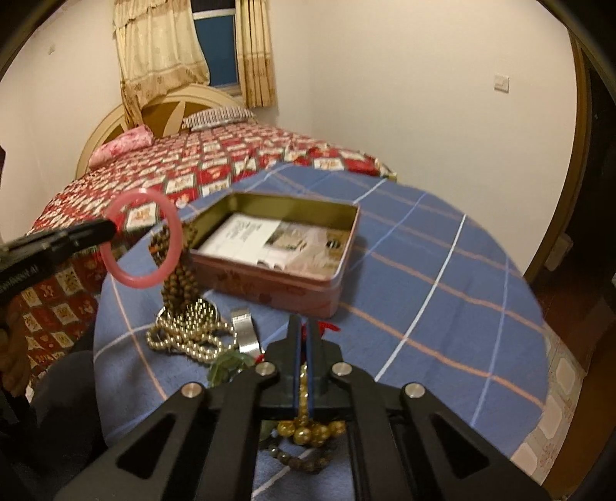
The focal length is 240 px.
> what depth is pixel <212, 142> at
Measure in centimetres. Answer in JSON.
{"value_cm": 103.6}
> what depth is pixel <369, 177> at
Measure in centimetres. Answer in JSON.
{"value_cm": 46.9}
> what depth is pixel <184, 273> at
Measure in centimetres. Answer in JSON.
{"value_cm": 20.8}
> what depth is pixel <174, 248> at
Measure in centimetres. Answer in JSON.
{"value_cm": 16.2}
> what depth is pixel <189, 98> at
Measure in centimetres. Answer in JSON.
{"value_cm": 164.5}
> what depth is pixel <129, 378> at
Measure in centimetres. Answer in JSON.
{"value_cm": 15.0}
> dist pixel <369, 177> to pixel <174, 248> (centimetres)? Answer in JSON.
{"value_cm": 42.9}
